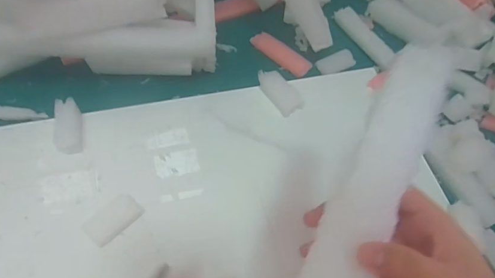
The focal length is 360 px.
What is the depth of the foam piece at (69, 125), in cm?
40.4
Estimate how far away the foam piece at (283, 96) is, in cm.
45.1
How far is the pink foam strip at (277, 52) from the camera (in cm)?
50.2
